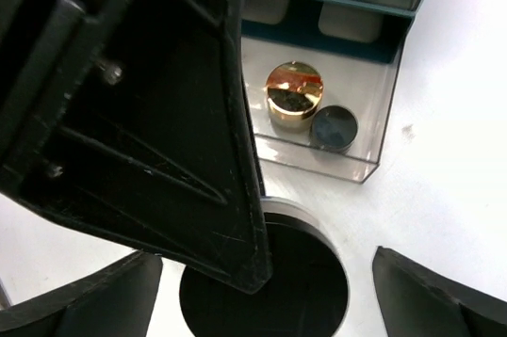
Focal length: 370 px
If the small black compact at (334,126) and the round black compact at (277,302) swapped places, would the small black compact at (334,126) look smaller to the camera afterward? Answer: no
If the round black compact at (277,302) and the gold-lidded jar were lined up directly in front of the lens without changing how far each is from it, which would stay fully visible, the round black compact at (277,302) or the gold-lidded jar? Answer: the round black compact
